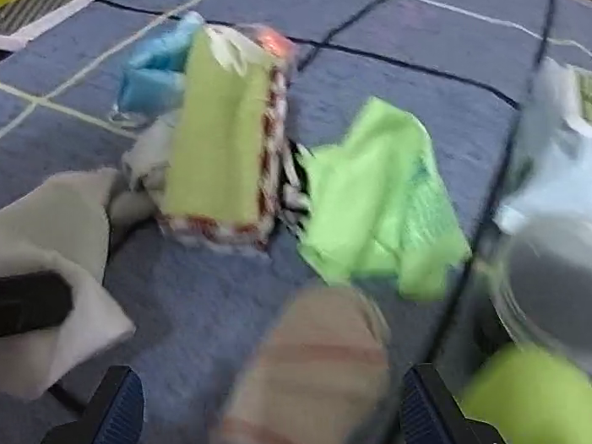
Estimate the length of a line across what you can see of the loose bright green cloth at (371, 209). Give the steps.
Actual size: about 7.3 cm
Opposite edges: (298, 235), (445, 184)
Apparent size = sqrt((445 - 298)^2 + (235 - 184)^2) = 156 px
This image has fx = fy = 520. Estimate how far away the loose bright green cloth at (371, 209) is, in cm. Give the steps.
Depth = focal length * actual size / apparent size = 520 * 7.3 / 156 = 24.3 cm
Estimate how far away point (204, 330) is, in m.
0.231
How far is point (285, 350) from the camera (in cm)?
17.7
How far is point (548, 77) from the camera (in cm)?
27.1
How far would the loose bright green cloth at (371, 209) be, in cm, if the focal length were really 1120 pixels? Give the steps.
Depth = focal length * actual size / apparent size = 1120 * 7.3 / 156 = 52.4 cm
